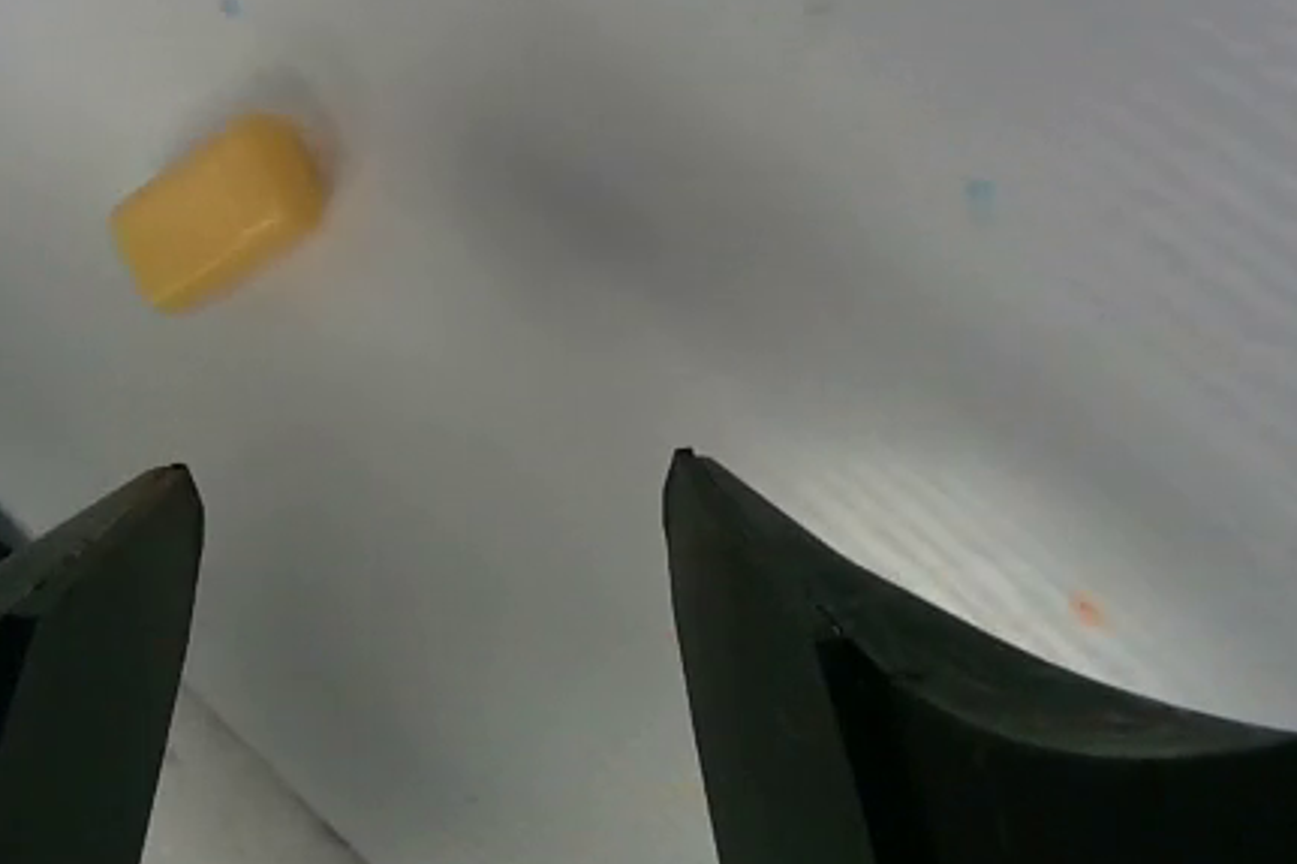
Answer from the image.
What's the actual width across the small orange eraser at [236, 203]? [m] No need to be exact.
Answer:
Around 0.02 metres.
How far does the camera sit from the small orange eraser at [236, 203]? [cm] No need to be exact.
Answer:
Around 21 centimetres.
